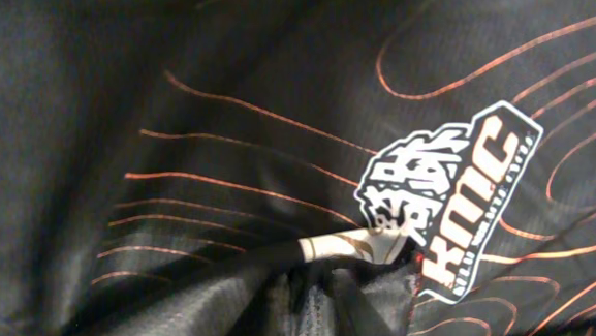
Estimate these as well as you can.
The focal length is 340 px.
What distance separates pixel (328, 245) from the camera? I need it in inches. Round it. Its depth is about 4 in.
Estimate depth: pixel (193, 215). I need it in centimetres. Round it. Maybe 9 cm.
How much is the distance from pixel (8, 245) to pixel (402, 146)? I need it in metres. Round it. Around 0.11 m.
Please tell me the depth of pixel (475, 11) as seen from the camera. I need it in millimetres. 87 mm from the camera.
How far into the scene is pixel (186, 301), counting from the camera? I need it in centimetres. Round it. 10 cm.
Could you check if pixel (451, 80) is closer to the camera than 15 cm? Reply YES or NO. YES
